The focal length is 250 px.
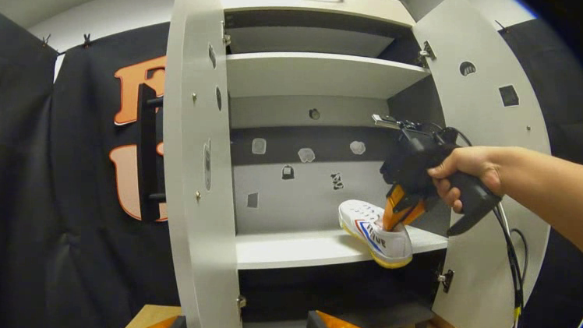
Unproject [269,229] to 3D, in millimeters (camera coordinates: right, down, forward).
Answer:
(-63, 218, 708)

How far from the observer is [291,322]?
46.6 cm

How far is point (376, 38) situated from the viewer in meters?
0.675

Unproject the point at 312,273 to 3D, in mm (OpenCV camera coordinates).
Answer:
(77, 383, 708)

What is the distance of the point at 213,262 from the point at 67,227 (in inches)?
35.74

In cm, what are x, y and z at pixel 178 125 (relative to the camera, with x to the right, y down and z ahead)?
(-8.2, -3.6, 17.0)

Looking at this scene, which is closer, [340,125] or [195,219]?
[195,219]

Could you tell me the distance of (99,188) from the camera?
72.6 centimetres

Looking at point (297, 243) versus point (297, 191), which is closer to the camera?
point (297, 243)

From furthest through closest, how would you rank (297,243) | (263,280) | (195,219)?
1. (263,280)
2. (297,243)
3. (195,219)

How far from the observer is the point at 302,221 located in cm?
72.4

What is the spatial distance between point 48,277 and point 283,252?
892 millimetres

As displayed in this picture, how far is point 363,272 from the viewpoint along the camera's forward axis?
2.394 ft

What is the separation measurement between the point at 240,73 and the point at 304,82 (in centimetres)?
17.5

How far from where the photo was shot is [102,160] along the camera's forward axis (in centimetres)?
73.7

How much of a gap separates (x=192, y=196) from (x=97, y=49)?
1188mm

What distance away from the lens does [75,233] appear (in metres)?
0.664

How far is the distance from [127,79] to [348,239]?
3.263 ft

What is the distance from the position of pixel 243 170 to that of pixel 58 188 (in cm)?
77.5

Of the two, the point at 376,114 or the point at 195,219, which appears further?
the point at 376,114

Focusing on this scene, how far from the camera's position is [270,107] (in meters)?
0.721

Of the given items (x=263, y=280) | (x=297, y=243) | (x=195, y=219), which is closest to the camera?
(x=195, y=219)

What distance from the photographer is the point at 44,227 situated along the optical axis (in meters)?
0.548
